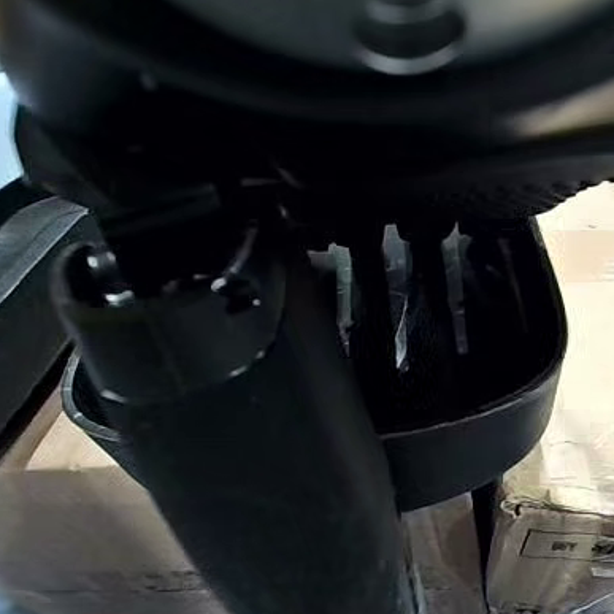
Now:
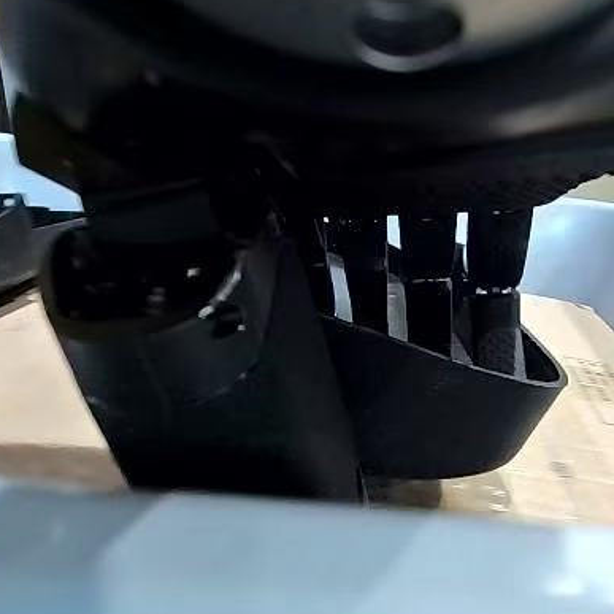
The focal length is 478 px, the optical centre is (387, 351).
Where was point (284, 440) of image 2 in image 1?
on the gripper
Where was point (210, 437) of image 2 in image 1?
on the gripper
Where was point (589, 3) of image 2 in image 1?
on the gripper
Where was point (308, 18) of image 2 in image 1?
on the gripper
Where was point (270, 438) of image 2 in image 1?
on the gripper
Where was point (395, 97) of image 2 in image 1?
on the gripper
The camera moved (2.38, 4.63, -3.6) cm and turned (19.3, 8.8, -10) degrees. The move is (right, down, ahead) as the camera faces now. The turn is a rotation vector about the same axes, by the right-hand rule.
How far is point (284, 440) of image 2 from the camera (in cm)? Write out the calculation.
In image 1: it moves with the camera, so can't triangulate
Depth by eye ≈ 6.3 cm
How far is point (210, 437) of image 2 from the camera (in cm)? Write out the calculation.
In image 1: it moves with the camera, so can't triangulate
Depth by eye ≈ 6.1 cm
